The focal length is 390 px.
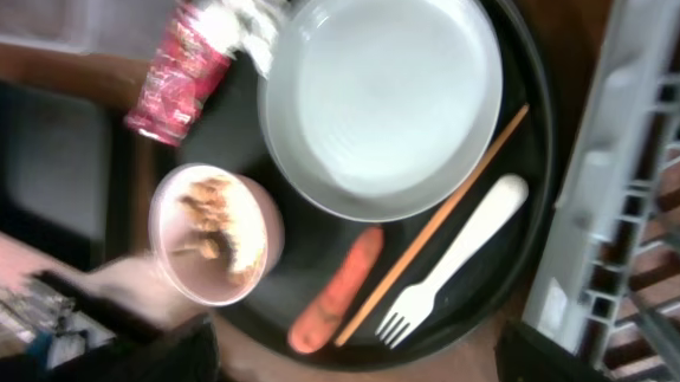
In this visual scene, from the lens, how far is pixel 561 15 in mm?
248

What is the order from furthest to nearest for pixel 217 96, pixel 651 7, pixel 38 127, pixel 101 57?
pixel 38 127 → pixel 101 57 → pixel 217 96 → pixel 651 7

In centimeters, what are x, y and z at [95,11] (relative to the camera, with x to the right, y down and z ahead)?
(-18.9, -13.9, 30.2)

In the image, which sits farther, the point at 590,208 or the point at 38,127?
the point at 38,127

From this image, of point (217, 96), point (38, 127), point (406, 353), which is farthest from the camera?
point (38, 127)

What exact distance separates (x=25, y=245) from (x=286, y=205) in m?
0.344

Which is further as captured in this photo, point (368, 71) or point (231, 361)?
point (231, 361)

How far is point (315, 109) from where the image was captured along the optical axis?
326 millimetres

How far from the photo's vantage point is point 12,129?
1.666 ft

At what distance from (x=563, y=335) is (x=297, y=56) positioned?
27.6cm

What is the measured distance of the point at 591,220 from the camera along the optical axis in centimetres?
17.0

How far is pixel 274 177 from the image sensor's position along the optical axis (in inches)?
13.75

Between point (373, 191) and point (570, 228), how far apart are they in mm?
148

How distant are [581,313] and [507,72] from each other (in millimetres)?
165

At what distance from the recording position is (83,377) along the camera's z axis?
1.218 ft

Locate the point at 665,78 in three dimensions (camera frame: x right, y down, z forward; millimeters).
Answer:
(187, -65, 214)

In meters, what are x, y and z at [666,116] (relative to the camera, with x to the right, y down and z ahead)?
(0.191, -0.044, 0.217)

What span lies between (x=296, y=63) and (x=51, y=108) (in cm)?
34.3

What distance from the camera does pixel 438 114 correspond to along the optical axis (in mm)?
284

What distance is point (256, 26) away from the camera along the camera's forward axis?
324 millimetres

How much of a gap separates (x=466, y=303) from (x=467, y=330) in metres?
0.019

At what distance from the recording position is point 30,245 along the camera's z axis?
45.7 centimetres
